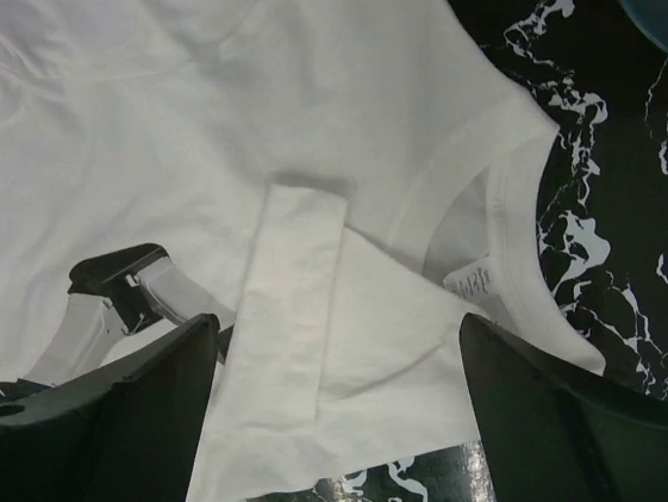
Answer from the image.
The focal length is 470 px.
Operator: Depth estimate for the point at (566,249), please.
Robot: 27.2 centimeters
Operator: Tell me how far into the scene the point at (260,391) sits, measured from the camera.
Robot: 32.4 centimeters
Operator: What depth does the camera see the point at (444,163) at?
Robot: 26.4 centimeters
